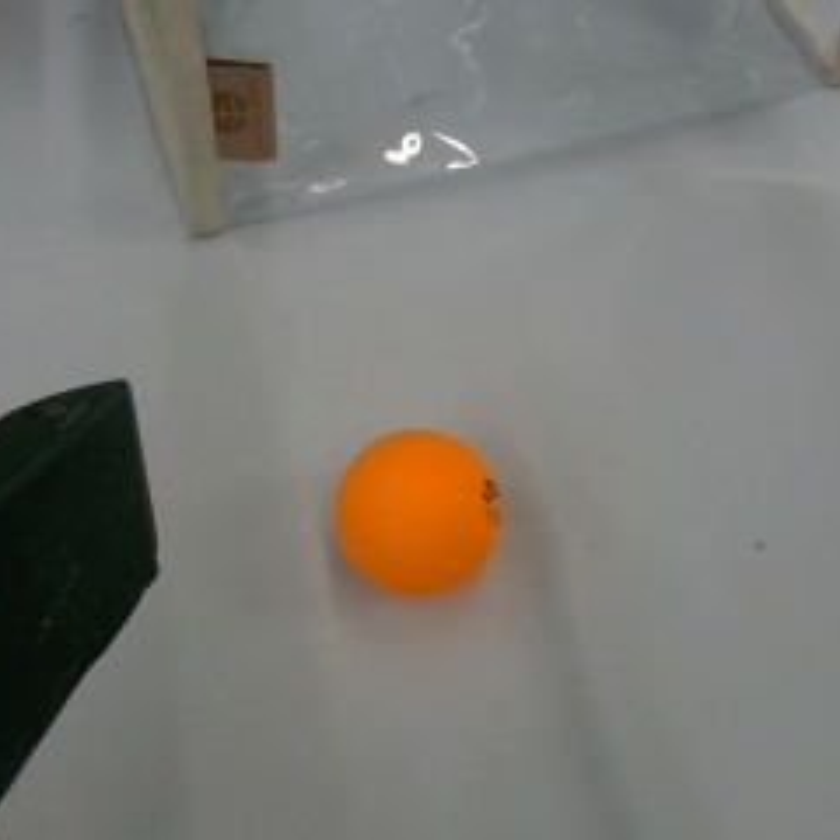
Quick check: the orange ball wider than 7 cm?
No
